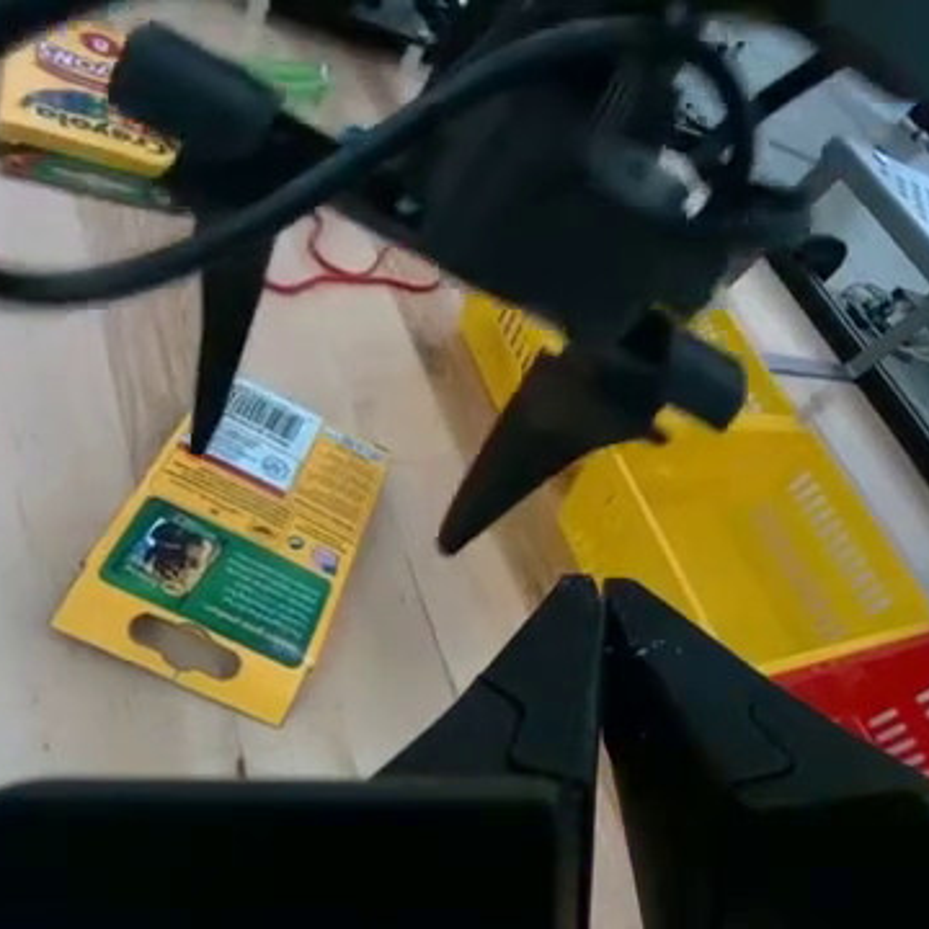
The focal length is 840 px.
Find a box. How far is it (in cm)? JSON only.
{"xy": [207, 589], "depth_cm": 24.6}
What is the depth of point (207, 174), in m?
0.186
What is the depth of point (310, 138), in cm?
19.6
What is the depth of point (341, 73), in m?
0.509
